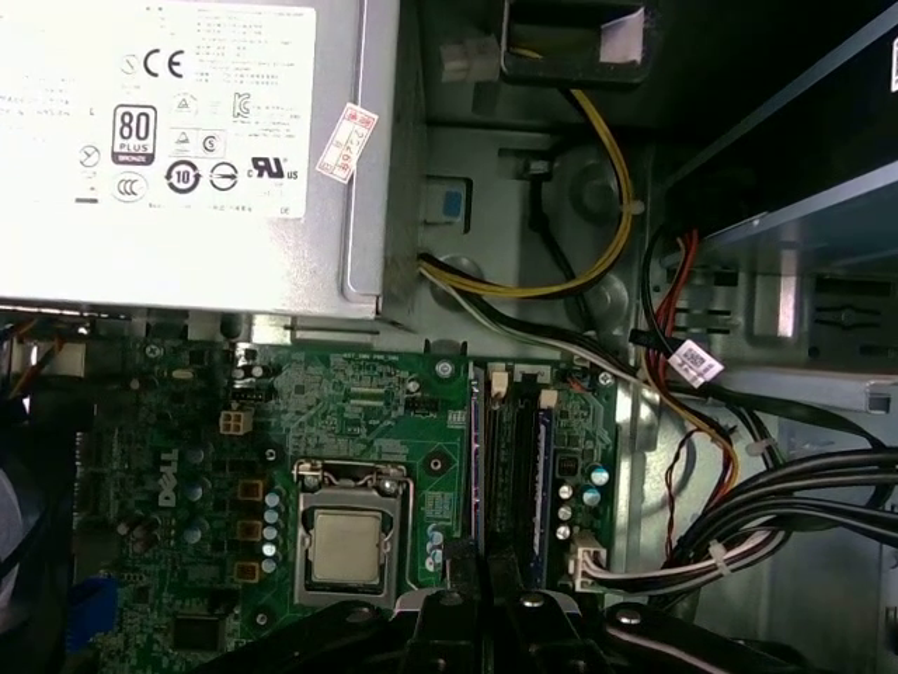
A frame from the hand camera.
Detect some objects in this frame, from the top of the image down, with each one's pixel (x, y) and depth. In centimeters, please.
white cable connector: [472, 59], 17.9 cm
silver CPU processor: [258, 157], 11.0 cm
green motherboard: [230, 494], 25.0 cm
black cable bundle: [768, 501], 18.7 cm
white cable connector: [587, 552], 22.9 cm

